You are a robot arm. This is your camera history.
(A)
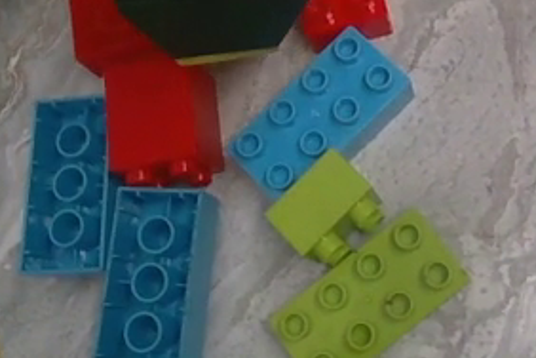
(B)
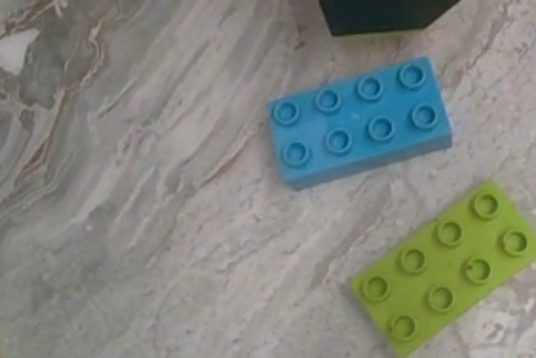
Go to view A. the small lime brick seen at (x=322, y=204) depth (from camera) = 24.1 centimetres
